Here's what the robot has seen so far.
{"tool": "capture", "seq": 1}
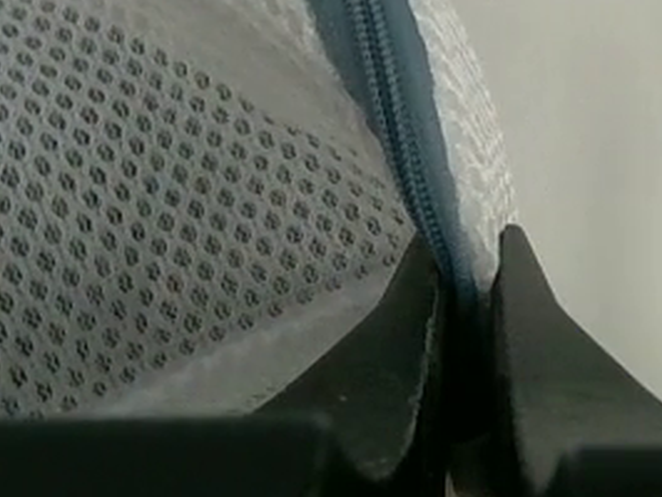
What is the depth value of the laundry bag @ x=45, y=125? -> 0.171 metres
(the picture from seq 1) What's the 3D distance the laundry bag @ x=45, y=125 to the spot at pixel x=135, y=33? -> 0.021 metres
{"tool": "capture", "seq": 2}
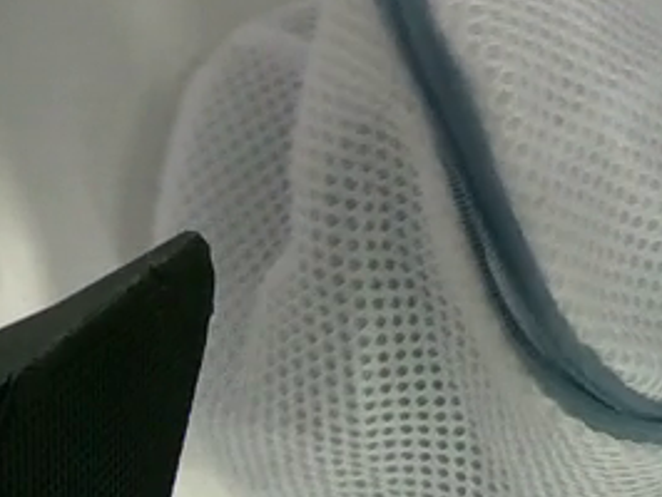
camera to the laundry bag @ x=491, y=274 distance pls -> 0.180 metres
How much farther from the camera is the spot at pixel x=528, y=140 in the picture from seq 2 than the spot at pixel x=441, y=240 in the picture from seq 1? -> 0.054 metres
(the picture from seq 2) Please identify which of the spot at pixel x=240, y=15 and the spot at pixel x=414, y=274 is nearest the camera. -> the spot at pixel x=414, y=274
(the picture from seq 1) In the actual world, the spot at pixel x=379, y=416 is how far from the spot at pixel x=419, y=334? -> 0.022 metres
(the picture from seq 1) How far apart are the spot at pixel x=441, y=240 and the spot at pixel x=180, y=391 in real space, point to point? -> 0.062 metres
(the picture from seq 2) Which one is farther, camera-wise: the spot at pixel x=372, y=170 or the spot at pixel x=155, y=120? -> the spot at pixel x=155, y=120
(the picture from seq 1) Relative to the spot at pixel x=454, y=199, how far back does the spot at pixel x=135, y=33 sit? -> 0.052 metres
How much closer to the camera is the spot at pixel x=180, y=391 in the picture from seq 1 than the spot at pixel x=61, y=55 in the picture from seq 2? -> 0.086 metres
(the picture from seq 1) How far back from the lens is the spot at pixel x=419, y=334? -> 0.102 metres
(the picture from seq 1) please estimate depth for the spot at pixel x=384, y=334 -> 0.103 metres
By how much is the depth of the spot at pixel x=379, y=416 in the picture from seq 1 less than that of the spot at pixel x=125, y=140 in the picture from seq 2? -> 0.181 metres
